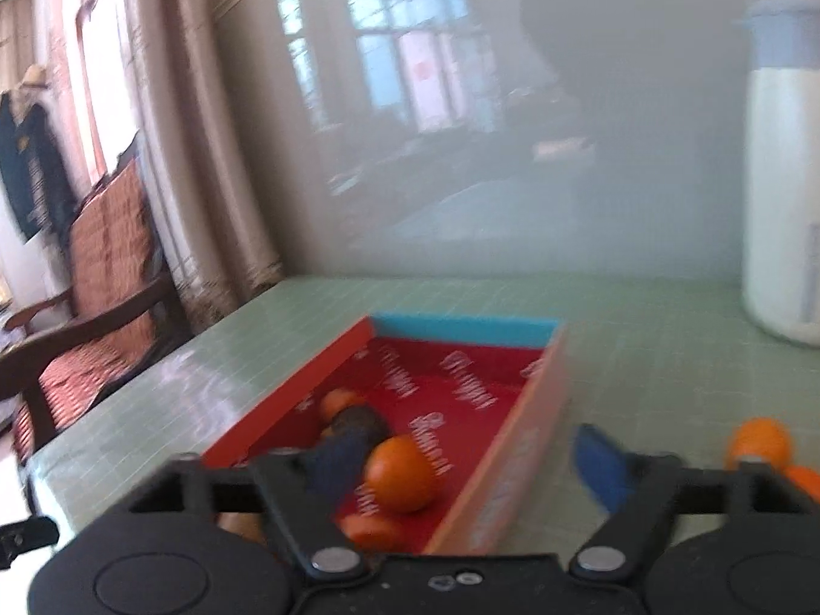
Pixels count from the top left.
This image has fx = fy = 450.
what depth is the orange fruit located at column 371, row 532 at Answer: That's 19.5 cm.
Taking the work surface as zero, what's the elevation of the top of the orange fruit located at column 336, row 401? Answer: It reaches 2.9 cm.
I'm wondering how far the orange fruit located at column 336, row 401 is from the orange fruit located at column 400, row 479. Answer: Best guess: 10.5 cm.
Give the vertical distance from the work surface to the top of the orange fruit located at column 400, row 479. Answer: Its top is 4.0 cm up.
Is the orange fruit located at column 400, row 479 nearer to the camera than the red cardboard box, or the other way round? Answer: The orange fruit is the nearer one.
